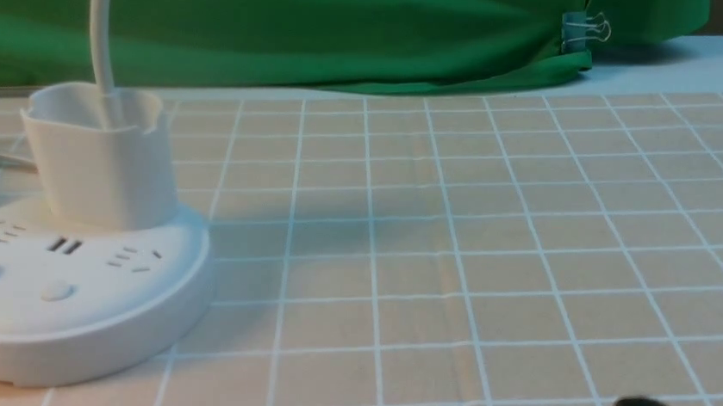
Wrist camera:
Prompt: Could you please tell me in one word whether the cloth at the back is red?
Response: Green

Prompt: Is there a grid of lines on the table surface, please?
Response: Yes, there is.

Prompt: How far back from the lens is the binder clip seen at (582, 31)?
Response: 65.4 cm

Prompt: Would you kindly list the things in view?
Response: Power strip, white plug with cord, cloth, binder clip, tabletop covering

